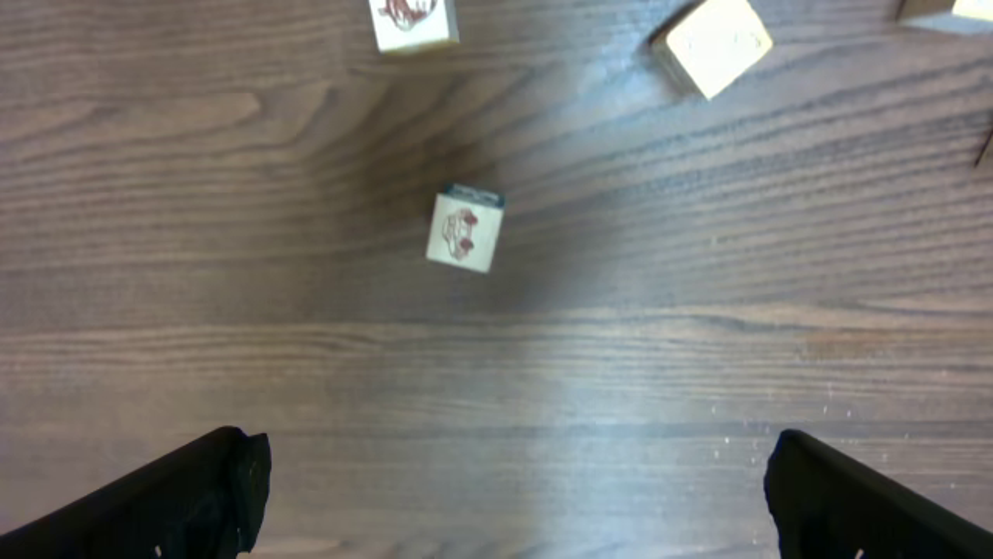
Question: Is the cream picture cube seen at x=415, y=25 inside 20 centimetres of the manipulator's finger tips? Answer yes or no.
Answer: Yes.

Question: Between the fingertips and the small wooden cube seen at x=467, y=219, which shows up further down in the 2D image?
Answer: The fingertips.

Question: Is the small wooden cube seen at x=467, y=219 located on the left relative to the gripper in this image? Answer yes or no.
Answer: Yes.

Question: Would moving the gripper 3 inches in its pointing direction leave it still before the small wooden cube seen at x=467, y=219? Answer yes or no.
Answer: Yes.

